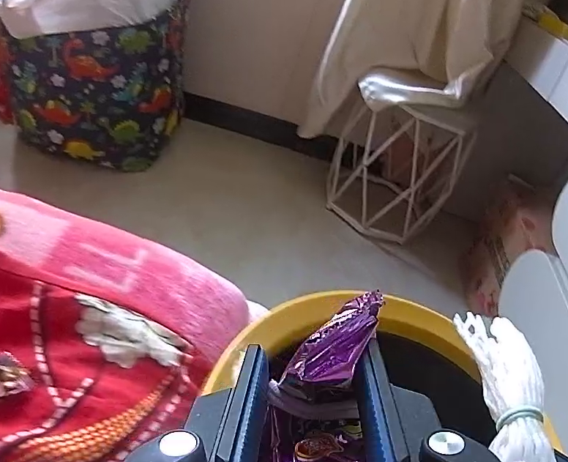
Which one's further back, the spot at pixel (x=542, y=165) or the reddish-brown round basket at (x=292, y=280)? Not in the image
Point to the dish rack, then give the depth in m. No dish rack visible
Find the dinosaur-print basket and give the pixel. (x=98, y=79)
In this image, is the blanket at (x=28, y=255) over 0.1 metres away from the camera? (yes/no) Yes
